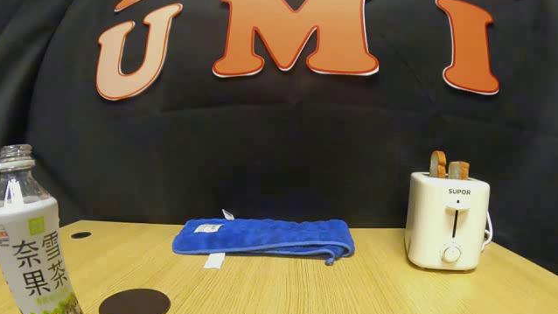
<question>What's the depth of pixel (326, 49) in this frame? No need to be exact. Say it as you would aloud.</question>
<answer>sixty-three centimetres</answer>
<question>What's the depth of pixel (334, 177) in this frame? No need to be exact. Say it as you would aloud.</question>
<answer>sixty-four centimetres</answer>
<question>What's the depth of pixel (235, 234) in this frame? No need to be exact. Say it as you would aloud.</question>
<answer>fifty-two centimetres</answer>
